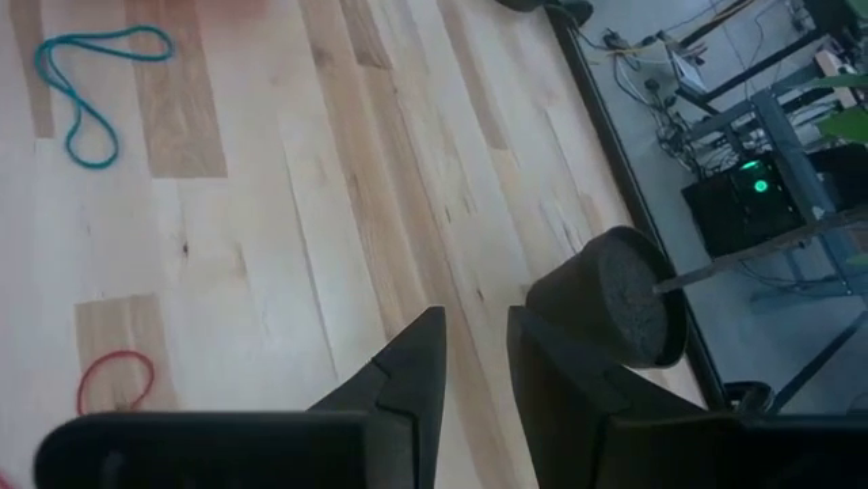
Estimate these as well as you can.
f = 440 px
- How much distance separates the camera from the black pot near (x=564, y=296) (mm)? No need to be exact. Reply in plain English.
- About 371 mm.
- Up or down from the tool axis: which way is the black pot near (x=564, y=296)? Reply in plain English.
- The gripper should go down.
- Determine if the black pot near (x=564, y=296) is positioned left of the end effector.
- no
